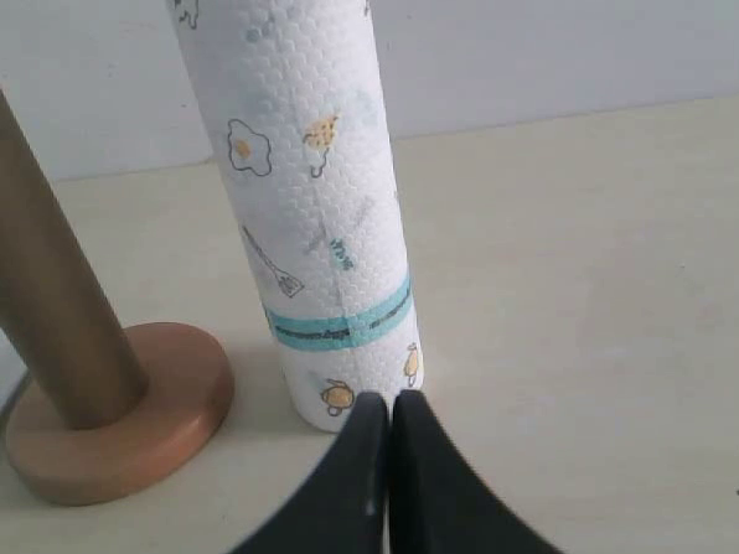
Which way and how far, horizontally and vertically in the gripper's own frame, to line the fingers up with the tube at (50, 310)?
left by 171mm, then down by 55mm
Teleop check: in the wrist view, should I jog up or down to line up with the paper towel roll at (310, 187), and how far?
up by 14mm
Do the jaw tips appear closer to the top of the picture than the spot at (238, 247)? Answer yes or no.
no
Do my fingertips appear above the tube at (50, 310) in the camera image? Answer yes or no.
no
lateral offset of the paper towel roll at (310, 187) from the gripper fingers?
left by 34mm
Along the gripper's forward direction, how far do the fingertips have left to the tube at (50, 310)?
approx. 185mm
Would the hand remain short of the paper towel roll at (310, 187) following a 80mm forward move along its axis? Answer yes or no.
yes
